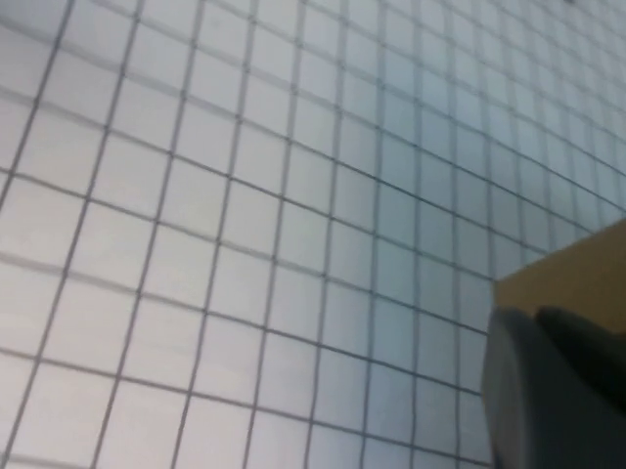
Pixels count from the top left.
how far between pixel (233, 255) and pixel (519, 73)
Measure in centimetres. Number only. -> 43.2
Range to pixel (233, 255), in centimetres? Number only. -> 37.6
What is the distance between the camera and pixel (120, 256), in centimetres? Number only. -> 33.5
